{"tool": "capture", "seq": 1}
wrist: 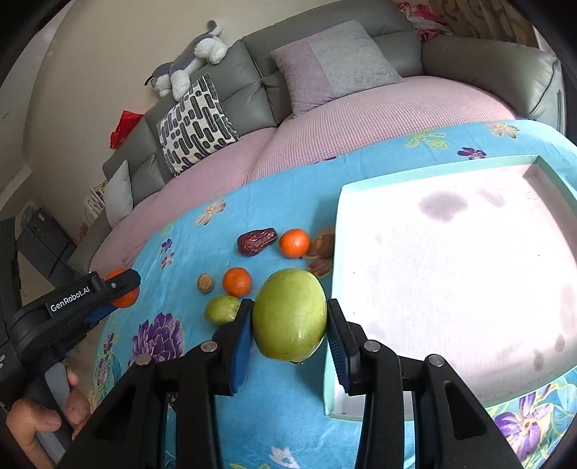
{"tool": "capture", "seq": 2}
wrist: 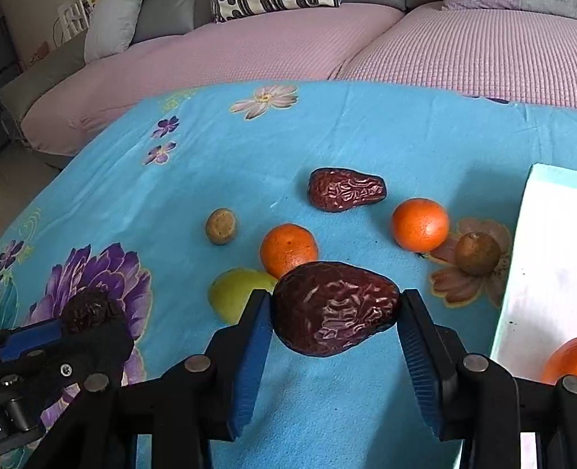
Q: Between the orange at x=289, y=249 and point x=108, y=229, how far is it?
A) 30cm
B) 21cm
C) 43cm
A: B
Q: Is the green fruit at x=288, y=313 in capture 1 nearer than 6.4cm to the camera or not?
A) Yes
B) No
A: B
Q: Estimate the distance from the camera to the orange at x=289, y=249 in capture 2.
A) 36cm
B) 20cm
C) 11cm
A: B
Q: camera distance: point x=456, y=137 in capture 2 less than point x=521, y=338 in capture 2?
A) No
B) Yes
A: A
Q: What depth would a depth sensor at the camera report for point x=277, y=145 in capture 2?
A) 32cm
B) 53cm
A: A
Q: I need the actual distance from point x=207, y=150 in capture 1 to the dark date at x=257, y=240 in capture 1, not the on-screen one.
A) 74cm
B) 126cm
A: A
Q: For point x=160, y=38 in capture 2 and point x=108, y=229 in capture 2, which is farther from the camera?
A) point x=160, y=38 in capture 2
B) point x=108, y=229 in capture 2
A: A
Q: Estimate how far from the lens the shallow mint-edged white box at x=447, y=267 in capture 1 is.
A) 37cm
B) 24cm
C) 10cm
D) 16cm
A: D
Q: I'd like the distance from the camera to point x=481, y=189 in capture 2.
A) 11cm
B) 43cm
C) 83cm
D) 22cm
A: D
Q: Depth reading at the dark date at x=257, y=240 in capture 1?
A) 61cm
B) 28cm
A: B
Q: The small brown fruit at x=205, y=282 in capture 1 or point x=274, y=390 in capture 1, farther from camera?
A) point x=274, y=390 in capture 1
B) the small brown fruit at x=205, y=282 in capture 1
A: B
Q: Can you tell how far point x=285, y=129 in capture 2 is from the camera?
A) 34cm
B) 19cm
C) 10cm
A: A
